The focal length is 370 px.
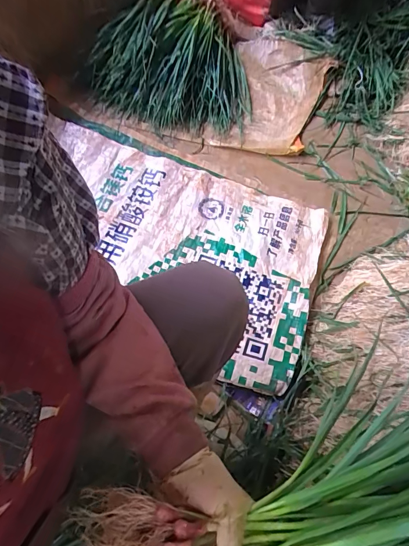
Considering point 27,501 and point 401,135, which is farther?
point 401,135

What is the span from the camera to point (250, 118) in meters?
1.268

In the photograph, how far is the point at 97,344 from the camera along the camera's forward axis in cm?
37.1

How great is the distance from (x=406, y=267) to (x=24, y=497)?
77.3cm

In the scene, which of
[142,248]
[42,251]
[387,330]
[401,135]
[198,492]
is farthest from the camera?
[401,135]

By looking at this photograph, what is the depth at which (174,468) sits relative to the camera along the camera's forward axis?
0.350m

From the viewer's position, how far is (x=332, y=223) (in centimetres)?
100.7

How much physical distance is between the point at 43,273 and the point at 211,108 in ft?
3.591

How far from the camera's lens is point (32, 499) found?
11.51 inches

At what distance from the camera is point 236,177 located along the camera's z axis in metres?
1.086

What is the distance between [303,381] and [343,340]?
124mm

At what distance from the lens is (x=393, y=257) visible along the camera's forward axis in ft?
2.743

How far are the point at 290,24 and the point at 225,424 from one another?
1.378 m

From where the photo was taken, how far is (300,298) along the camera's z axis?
0.884 m

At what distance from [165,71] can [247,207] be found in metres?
0.493

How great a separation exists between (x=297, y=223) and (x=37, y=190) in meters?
0.843

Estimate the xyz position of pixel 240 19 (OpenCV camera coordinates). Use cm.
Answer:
(14.4, -101.0, 149.9)

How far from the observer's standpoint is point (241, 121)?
4.128 feet

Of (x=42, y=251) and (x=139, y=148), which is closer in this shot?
(x=42, y=251)

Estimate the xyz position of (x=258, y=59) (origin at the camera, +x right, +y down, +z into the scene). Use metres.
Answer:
(0.192, -0.749, 1.314)

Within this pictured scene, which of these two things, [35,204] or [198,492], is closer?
[35,204]

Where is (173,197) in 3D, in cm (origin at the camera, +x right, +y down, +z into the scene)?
(-8.3, -20.9, 103.7)

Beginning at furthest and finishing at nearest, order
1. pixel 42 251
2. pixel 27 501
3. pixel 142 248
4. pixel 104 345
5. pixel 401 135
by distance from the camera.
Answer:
pixel 401 135 > pixel 142 248 > pixel 104 345 > pixel 27 501 > pixel 42 251
